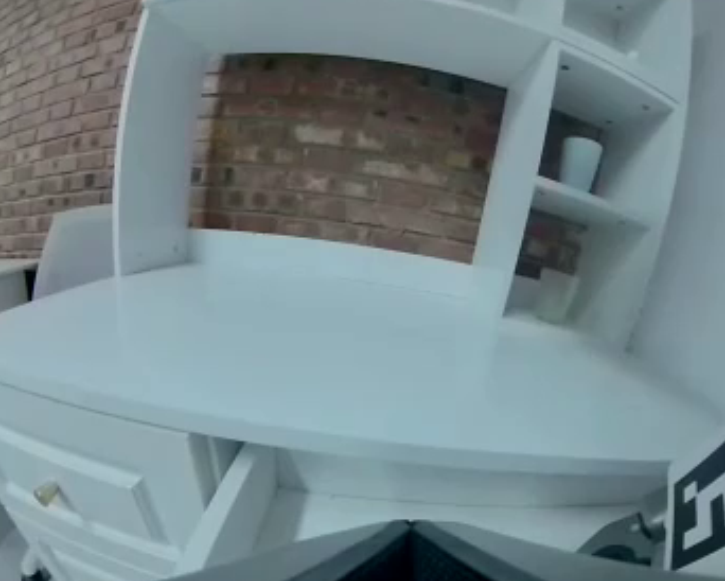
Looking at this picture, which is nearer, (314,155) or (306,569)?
(306,569)

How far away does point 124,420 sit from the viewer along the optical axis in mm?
195

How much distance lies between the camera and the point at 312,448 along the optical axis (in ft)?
0.587

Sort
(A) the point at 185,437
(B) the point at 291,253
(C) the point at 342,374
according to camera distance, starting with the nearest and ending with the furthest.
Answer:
1. (A) the point at 185,437
2. (C) the point at 342,374
3. (B) the point at 291,253

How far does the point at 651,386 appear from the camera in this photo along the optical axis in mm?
316

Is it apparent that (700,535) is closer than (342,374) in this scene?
Yes

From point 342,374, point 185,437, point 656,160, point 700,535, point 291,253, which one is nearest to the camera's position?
point 700,535

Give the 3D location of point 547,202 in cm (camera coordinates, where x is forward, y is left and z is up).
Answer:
(58.6, -36.0, 19.3)

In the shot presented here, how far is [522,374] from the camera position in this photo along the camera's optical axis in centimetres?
30.2

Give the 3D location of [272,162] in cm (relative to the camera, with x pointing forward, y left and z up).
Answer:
(82.4, 22.9, 32.7)

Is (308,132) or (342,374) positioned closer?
(342,374)

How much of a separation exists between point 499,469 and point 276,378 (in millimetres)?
178

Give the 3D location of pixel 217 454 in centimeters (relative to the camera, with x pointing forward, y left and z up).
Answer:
(20.5, 10.9, -11.2)

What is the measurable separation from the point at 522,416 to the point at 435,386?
77 mm

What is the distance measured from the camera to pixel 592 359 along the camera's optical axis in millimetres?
393

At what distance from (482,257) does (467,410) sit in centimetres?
49.6

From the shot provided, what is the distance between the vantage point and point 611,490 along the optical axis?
24.2 centimetres

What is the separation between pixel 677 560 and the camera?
0.061 meters

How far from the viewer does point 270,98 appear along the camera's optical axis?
0.797 metres

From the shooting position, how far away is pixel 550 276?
0.563 metres

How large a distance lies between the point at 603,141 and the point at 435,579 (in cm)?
97.0

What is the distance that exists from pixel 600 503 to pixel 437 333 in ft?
0.975

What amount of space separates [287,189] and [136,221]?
1.171 feet
